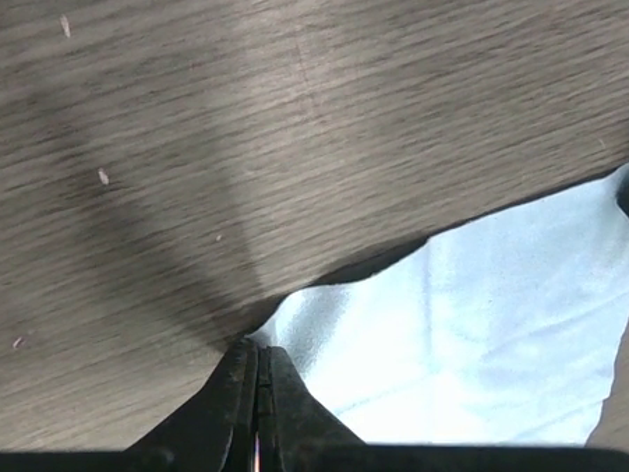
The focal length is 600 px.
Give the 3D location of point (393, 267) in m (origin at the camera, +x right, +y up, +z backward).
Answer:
(0.019, -0.008, -0.152)

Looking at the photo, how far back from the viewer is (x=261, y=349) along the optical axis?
131 mm

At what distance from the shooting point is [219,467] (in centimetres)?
6.9

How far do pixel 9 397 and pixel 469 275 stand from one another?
0.119 m

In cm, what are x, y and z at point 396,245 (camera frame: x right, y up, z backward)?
(2.0, -0.2, -14.8)

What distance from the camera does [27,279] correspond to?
0.115 metres

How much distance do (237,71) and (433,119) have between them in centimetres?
4.5

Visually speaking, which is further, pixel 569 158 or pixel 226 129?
pixel 569 158

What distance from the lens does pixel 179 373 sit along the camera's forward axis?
0.475ft

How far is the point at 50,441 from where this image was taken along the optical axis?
0.141m

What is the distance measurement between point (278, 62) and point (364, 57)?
0.017m

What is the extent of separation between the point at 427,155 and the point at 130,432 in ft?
0.329

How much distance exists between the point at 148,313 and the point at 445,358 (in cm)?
9.3

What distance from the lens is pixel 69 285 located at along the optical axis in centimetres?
12.0

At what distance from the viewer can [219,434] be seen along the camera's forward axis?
0.083 meters

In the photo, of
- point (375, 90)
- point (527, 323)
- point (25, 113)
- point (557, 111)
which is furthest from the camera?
point (527, 323)

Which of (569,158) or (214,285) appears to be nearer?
(214,285)

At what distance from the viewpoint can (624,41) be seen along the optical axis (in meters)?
0.141

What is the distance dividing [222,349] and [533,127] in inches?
3.53

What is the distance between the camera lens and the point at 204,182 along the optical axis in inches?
4.69

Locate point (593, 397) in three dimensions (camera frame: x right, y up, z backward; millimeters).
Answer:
(105, -61, -232)

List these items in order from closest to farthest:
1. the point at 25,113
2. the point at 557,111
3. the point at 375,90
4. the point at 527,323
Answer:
the point at 25,113
the point at 375,90
the point at 557,111
the point at 527,323

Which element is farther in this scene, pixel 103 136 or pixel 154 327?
pixel 154 327
